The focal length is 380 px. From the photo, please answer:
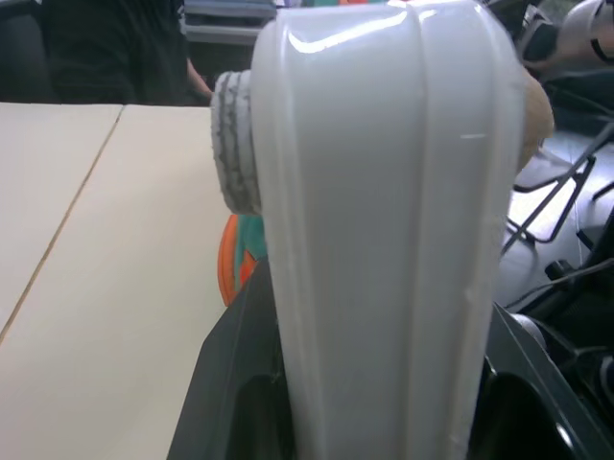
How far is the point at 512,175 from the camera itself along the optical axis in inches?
2.38

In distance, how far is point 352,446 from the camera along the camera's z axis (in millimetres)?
61

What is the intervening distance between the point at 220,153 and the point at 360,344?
0.038 meters

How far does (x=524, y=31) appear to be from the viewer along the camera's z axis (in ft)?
1.281

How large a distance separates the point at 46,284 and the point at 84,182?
15.6 cm

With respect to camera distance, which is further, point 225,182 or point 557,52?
point 557,52

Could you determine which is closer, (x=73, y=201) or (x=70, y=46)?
(x=73, y=201)

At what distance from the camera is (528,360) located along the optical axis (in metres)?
0.063

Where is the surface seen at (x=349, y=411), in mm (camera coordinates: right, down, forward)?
(7, 28, 59)

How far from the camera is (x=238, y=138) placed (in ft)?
0.200

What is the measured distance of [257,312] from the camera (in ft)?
0.220

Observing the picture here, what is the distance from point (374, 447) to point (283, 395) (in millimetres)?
18

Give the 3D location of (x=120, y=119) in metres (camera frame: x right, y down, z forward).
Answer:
(-0.280, -0.169, 0.564)

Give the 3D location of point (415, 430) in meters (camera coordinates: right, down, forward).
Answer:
(0.018, 0.032, 0.060)

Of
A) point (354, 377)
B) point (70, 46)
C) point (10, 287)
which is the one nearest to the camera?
point (354, 377)

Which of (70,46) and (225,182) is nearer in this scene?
(225,182)

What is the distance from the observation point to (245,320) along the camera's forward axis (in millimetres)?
66

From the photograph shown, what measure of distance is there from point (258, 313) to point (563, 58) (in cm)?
45.1

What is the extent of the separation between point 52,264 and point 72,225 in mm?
53

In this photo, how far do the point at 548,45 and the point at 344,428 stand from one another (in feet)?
1.507

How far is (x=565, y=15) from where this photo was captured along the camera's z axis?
1.200ft

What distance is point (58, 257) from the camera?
0.340m

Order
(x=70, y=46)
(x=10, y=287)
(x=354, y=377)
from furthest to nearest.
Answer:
(x=70, y=46) → (x=10, y=287) → (x=354, y=377)
